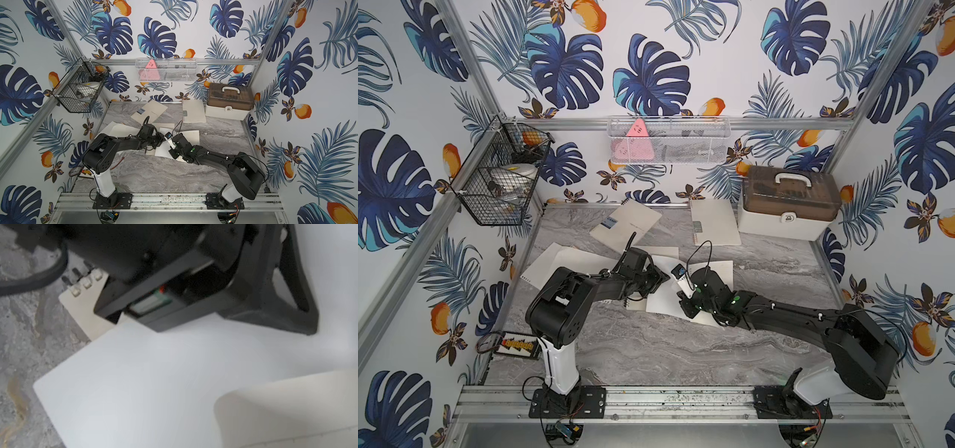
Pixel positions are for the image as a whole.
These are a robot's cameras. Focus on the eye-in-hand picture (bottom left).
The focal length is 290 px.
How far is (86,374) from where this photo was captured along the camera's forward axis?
0.684 feet

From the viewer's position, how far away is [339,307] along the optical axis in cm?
17.4

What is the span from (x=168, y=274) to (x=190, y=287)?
14 millimetres

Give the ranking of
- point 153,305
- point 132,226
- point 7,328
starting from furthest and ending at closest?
point 7,328 → point 153,305 → point 132,226

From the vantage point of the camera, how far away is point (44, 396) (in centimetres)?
21.1

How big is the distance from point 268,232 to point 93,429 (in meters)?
0.154

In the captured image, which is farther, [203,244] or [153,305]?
[153,305]

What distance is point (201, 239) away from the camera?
0.294 feet

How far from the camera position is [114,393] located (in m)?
0.200

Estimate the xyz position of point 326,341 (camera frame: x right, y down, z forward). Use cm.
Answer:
(9.6, 0.4, 17.0)

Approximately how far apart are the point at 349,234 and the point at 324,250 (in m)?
0.025

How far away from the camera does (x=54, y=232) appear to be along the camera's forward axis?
113 mm

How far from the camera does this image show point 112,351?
0.210 metres

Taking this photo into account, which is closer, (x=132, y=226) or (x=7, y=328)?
(x=132, y=226)

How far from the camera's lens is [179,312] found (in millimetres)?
130

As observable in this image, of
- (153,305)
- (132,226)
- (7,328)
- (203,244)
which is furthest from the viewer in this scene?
(7,328)

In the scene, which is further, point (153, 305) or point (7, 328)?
point (7, 328)

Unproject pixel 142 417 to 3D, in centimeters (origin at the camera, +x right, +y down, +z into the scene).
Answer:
(-2.1, 4.9, 19.0)

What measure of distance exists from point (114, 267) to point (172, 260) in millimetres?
32

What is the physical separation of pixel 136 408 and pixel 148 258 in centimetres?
10.5

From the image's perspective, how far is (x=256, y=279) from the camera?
0.107 meters

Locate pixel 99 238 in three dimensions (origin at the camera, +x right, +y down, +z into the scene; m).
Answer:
(-0.027, -0.033, 0.113)
